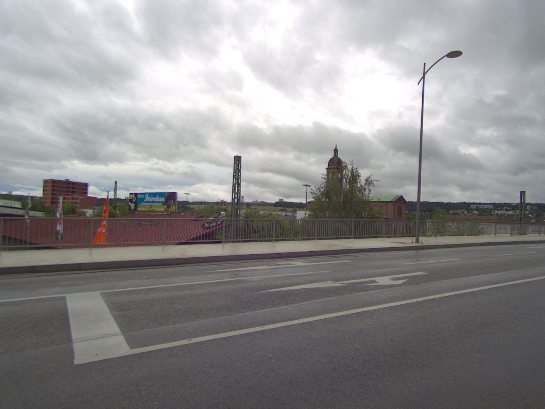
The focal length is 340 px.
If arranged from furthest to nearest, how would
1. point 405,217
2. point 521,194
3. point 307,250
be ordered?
point 521,194, point 405,217, point 307,250

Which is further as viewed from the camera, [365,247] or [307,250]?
[365,247]

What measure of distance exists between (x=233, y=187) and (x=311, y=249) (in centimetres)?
1220

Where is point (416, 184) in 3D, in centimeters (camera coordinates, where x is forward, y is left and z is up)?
(1683, -709, 96)

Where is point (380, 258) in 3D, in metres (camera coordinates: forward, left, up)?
(8.51, -2.70, -1.29)

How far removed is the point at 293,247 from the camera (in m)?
10.2

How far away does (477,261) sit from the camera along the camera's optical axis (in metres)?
8.71

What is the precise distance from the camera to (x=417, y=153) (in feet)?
55.5

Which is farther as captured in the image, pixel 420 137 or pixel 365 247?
pixel 420 137

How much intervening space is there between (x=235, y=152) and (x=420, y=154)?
10982 millimetres

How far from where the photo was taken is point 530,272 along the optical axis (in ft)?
23.7

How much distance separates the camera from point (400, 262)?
7.64 meters

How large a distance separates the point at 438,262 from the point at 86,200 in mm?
10693

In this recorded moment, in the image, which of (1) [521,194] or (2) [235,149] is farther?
(1) [521,194]

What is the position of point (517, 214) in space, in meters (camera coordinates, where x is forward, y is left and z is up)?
(44.21, -31.31, -1.28)

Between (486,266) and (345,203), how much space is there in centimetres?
2138

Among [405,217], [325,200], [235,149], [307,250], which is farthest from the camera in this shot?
[325,200]

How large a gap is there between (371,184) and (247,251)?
20972 mm

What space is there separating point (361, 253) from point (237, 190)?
13.6 metres

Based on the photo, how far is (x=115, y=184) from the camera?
72.1m

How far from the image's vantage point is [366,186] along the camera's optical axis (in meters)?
27.7

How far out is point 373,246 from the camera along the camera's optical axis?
12.1 meters

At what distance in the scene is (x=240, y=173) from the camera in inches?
866
